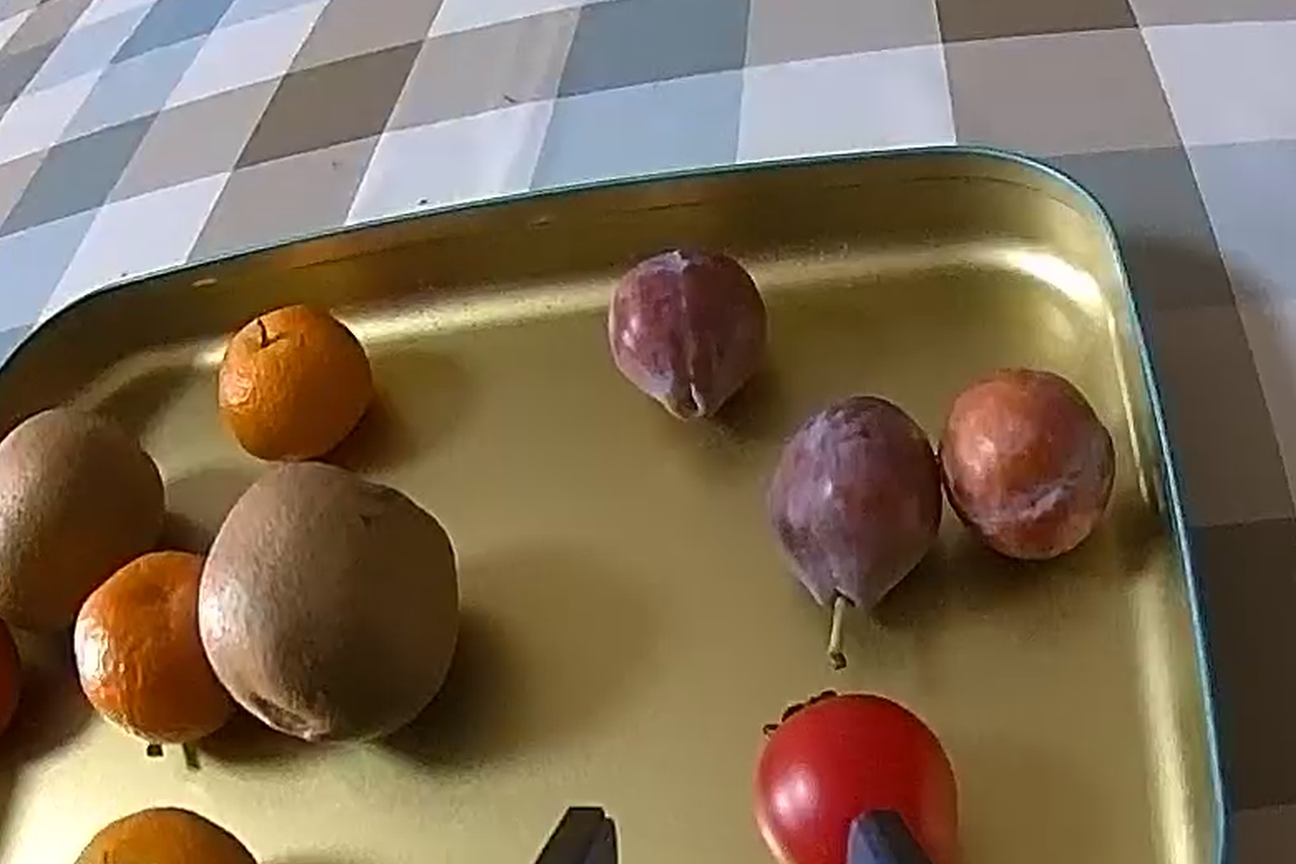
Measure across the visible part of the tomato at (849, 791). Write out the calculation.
Actual span ≈ 3.3 cm
Opposite edges: (755, 815), (950, 767)
Apparent span = √((950 - 755)² + (815 - 767)²) = 201 px
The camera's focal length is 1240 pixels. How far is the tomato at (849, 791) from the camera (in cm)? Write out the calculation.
Distance = focal length × actual span / apparent span = 1240 × 3.3 / 201 = 20.4 cm
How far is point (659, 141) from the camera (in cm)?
36.2
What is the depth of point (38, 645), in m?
0.293
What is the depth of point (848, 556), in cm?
23.3
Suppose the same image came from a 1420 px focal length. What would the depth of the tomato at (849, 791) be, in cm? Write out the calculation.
Distance = focal length × actual span / apparent span = 1420 × 3.3 / 201 = 23.3 cm
